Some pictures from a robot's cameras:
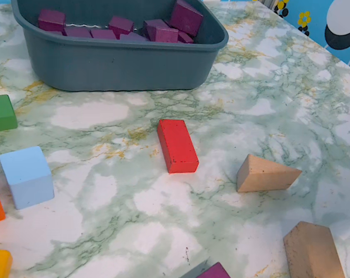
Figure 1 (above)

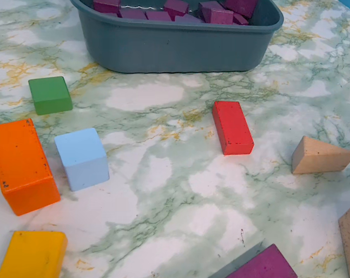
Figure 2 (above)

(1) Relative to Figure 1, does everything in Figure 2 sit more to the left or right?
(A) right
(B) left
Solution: (A)
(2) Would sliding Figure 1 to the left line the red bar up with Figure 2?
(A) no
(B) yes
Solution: (A)
